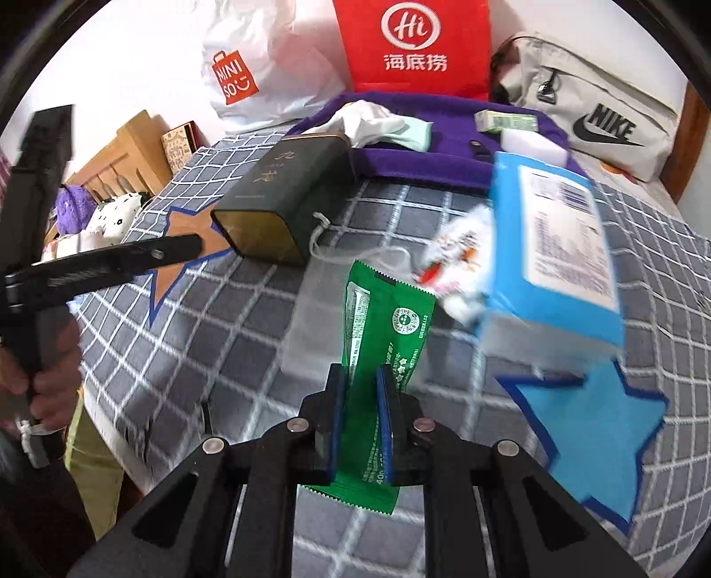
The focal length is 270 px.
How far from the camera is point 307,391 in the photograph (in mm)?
161

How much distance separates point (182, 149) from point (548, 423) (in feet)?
3.243

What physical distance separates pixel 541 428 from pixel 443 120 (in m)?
0.389

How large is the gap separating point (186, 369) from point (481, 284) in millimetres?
216

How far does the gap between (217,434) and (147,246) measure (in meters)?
0.128

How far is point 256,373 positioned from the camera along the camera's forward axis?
0.171m

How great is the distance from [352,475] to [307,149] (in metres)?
0.233

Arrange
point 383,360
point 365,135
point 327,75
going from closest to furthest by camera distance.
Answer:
point 383,360 < point 365,135 < point 327,75

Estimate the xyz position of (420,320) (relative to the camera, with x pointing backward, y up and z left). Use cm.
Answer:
(-14.6, -1.7, -3.5)

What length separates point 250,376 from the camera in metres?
0.171

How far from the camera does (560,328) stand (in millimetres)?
102

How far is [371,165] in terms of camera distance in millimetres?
246

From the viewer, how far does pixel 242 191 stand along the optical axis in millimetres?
190

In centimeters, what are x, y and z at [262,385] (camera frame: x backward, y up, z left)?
(-16.6, -6.3, 6.2)

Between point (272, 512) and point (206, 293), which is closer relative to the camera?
point (272, 512)

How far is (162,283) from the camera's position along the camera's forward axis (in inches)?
9.49

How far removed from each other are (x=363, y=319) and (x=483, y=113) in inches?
12.37

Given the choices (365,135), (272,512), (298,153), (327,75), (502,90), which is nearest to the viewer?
(272,512)

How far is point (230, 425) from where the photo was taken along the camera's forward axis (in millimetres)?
153

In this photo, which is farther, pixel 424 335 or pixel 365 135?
pixel 365 135

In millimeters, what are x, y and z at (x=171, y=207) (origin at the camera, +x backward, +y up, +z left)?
(-323, 123, 270)

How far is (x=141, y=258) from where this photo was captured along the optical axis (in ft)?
0.377
